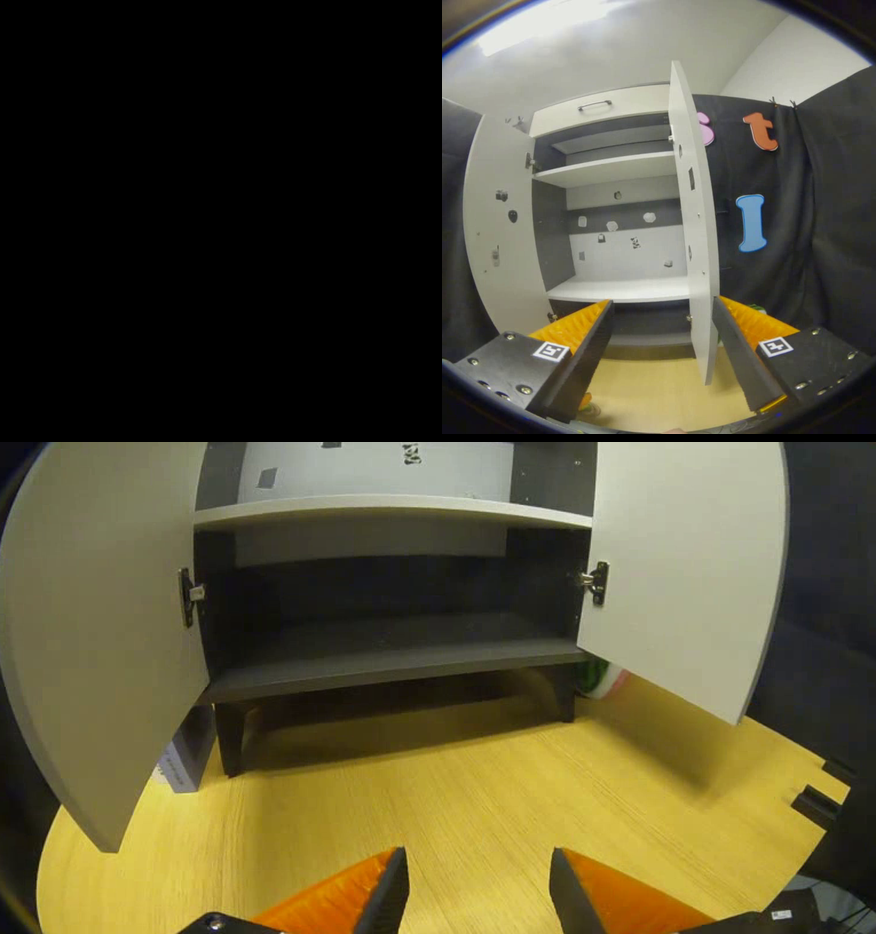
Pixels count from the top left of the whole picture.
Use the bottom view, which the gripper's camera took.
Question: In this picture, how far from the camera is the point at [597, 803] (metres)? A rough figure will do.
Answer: About 0.34 metres.

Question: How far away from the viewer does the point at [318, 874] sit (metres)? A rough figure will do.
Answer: The point at [318, 874] sits about 0.26 metres away.

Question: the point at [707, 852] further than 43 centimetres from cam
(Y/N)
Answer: N

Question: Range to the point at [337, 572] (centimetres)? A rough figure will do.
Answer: 55 centimetres.

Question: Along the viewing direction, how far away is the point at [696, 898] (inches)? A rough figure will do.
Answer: Roughly 8 inches from the viewpoint.

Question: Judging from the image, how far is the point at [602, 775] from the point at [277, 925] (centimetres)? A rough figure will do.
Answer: roughly 39 centimetres

